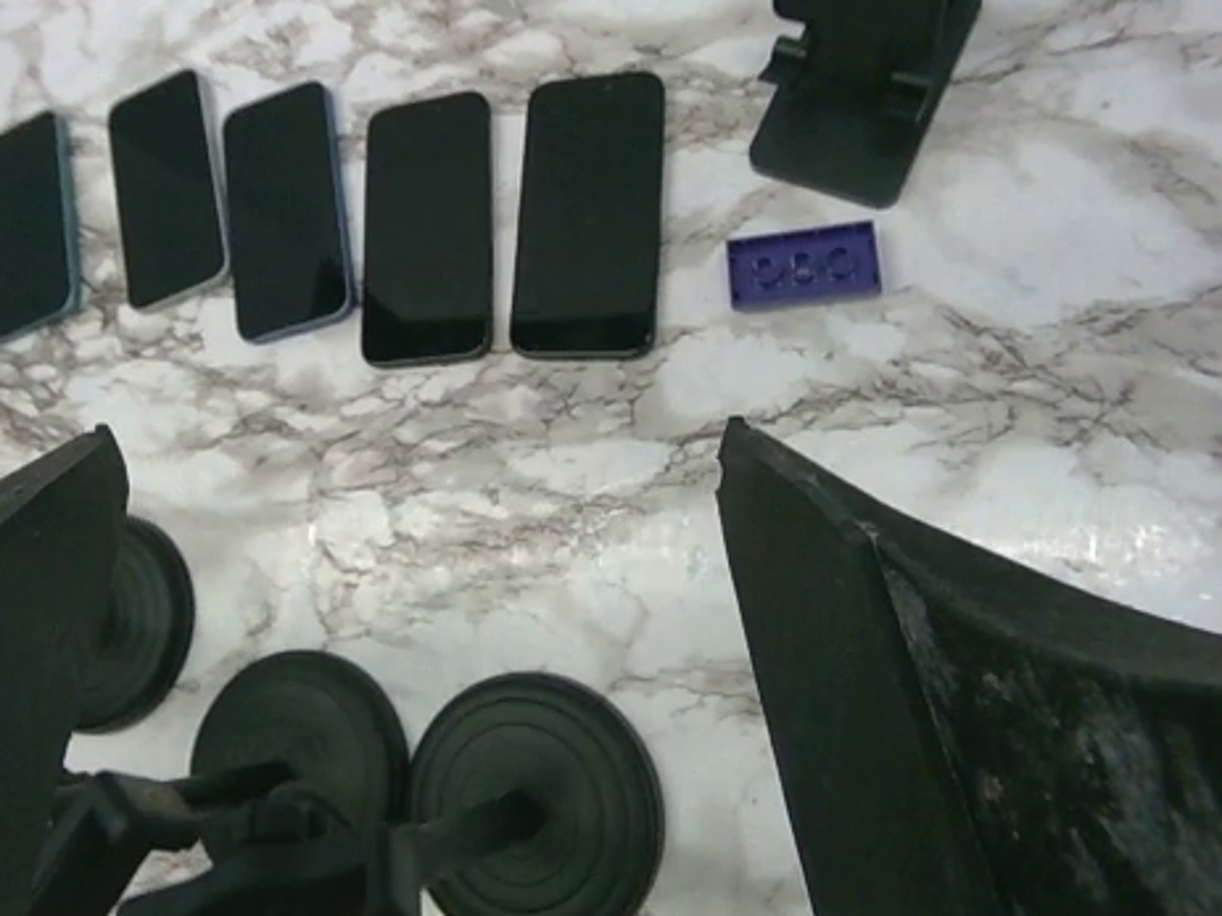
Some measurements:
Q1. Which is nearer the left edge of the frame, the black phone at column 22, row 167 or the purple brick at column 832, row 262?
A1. The black phone

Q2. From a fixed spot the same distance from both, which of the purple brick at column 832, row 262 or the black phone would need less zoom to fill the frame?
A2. The black phone

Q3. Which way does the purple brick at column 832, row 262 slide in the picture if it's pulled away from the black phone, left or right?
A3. Right

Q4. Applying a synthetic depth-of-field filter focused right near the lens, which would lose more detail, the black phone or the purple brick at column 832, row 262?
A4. The black phone

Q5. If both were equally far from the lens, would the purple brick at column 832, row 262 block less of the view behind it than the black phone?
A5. Yes

